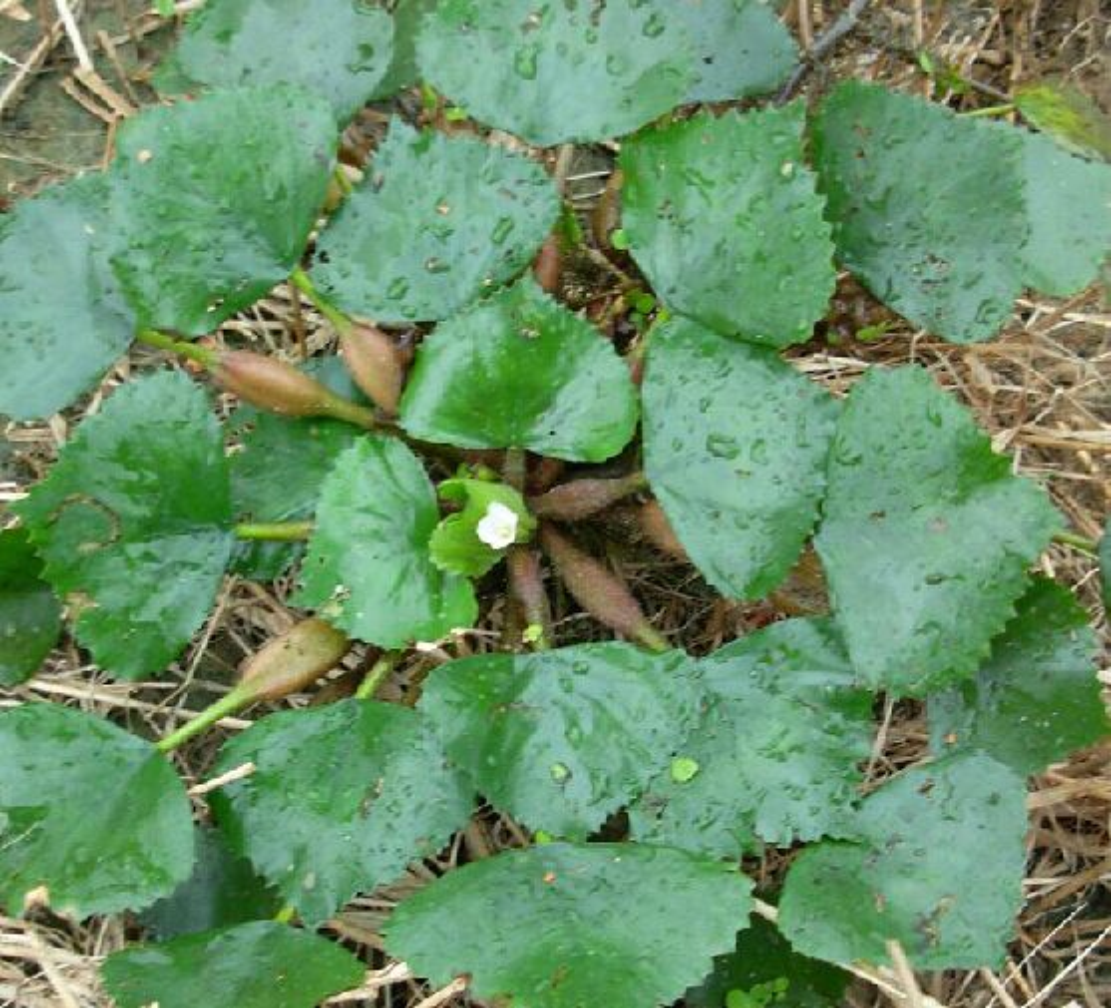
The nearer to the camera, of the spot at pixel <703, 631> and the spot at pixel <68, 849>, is the spot at pixel <68, 849>.
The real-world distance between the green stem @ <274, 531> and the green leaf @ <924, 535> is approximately 13 centimetres.
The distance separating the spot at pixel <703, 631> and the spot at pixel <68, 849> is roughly 15 centimetres.
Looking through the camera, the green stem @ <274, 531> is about 43 centimetres away.
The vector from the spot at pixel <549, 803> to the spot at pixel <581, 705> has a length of 2 centimetres.
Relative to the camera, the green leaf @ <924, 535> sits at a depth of 40 centimetres.
